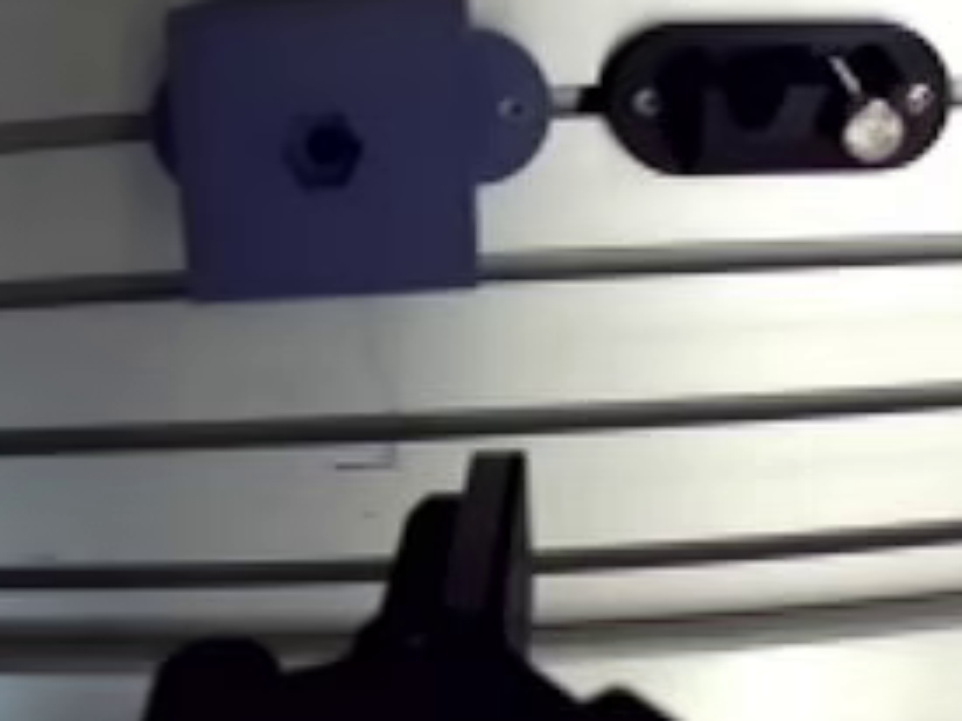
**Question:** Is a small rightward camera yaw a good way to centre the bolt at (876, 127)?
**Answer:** yes

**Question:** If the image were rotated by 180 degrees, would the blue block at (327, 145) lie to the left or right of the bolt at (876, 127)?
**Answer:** right

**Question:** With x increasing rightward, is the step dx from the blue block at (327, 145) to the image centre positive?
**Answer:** yes

